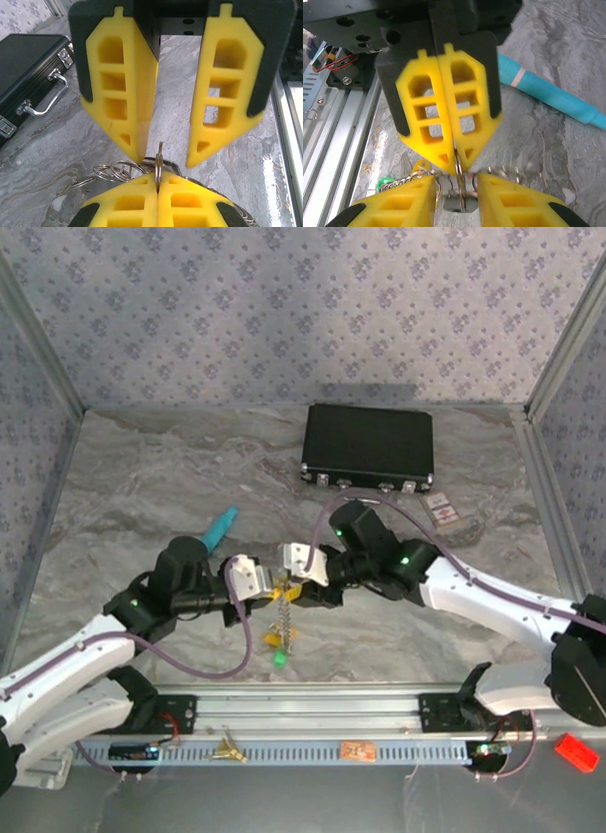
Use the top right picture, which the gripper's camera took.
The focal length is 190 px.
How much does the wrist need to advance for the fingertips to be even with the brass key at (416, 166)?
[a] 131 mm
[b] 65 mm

a

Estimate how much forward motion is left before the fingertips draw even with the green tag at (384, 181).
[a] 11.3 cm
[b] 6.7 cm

a

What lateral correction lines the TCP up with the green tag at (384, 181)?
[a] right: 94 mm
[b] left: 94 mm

b

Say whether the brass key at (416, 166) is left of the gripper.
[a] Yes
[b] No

a

